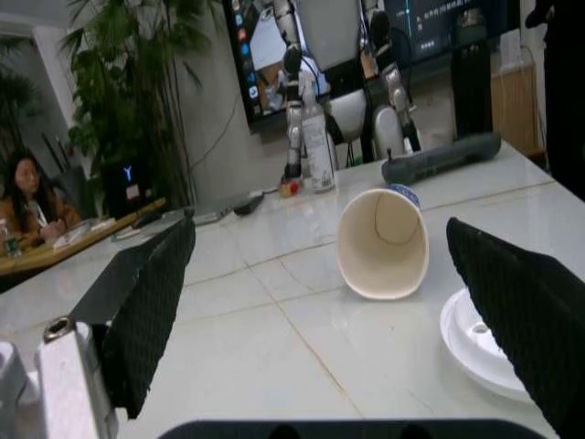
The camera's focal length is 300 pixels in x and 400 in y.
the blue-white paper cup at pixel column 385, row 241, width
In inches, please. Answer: 3.4 in
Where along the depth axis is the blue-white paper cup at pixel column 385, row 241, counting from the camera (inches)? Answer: 12.0 in
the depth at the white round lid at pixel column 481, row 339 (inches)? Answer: 8.0 in
